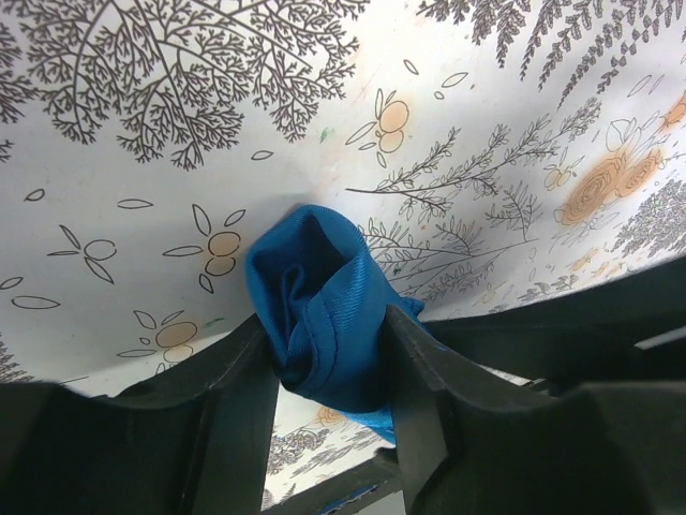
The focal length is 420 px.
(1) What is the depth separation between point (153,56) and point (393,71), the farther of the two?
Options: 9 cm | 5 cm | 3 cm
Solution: 3 cm
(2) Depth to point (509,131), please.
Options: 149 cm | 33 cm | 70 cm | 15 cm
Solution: 15 cm
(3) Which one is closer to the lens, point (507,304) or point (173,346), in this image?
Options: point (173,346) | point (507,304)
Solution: point (173,346)
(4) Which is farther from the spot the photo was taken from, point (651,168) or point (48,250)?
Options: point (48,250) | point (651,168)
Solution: point (651,168)
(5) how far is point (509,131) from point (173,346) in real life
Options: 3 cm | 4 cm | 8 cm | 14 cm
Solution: 14 cm
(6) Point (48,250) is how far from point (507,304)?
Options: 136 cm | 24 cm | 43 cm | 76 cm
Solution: 24 cm
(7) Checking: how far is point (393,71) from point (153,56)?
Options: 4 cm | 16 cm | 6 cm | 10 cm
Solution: 6 cm
